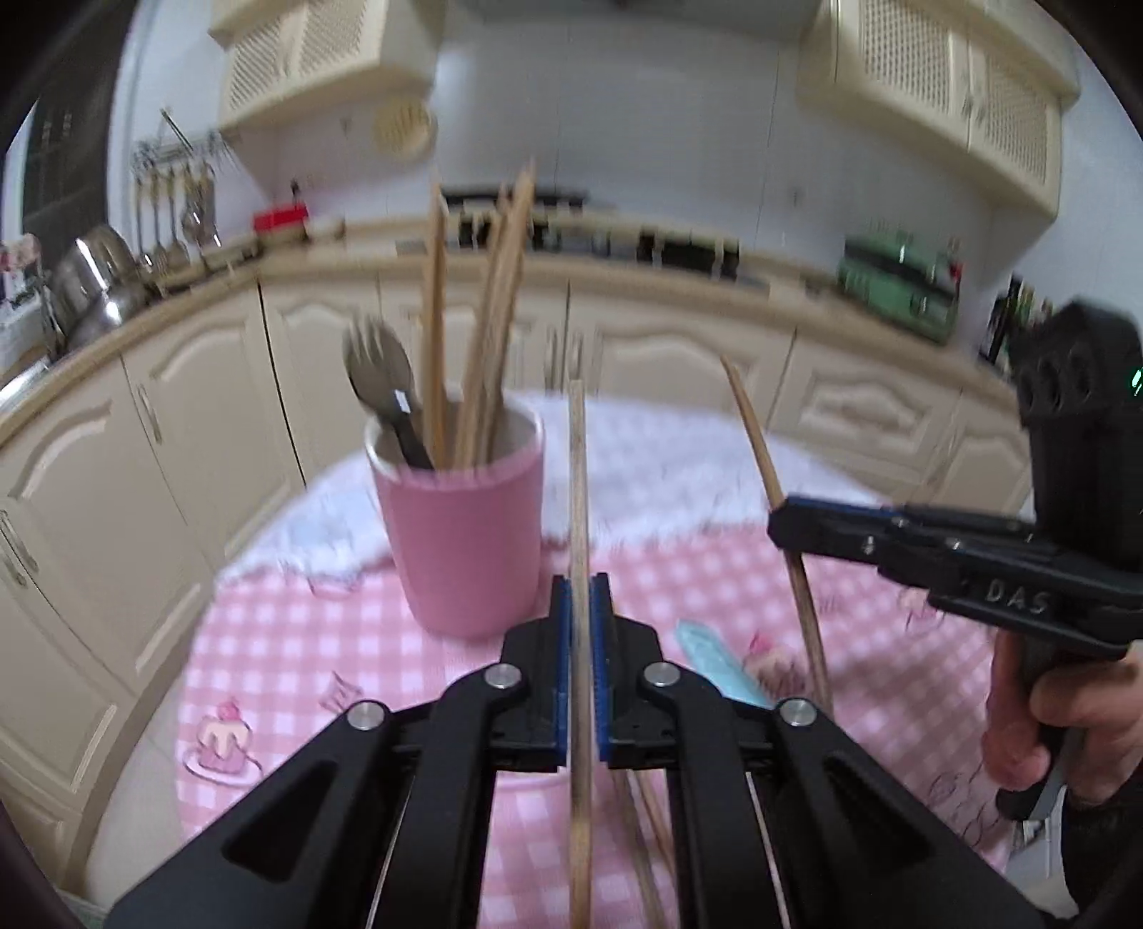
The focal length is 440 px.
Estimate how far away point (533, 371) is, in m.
0.83
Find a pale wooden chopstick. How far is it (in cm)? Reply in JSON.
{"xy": [434, 401], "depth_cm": 21.1}
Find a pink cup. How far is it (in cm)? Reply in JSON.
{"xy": [462, 530], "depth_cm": 17.6}
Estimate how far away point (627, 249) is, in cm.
87.6
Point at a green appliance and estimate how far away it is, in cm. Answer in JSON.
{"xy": [906, 281], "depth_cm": 66.3}
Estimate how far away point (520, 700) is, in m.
0.07
